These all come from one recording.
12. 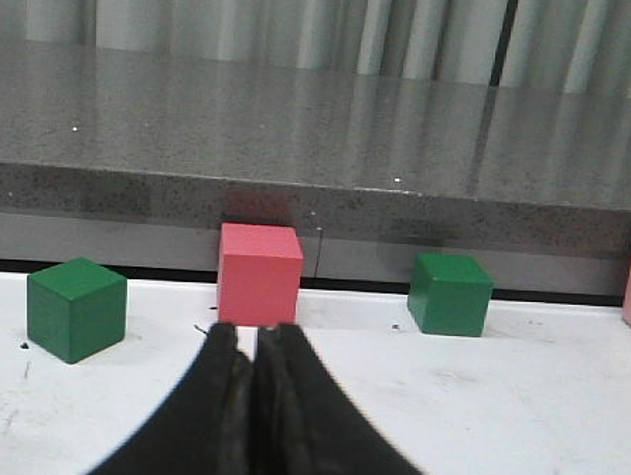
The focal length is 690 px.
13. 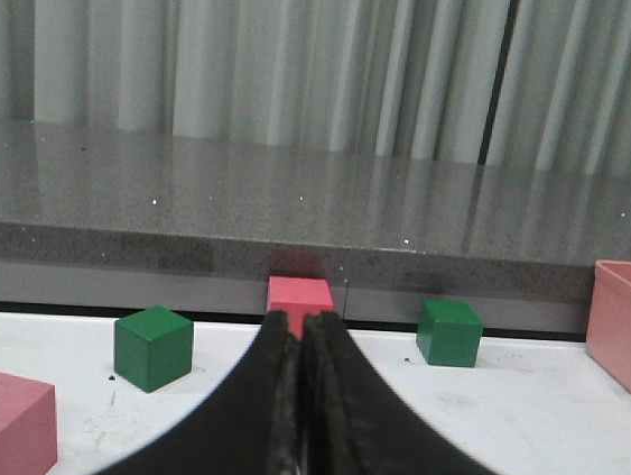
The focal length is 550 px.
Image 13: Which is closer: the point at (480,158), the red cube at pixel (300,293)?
The red cube at pixel (300,293).
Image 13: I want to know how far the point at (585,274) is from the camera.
Approximately 0.605 metres.
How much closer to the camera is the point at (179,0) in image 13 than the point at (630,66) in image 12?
0.175 metres.
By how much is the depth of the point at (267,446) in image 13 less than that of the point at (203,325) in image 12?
0.455 metres.
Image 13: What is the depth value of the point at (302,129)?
Approximately 1.197 metres.
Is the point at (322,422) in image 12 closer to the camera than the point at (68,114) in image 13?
Yes.
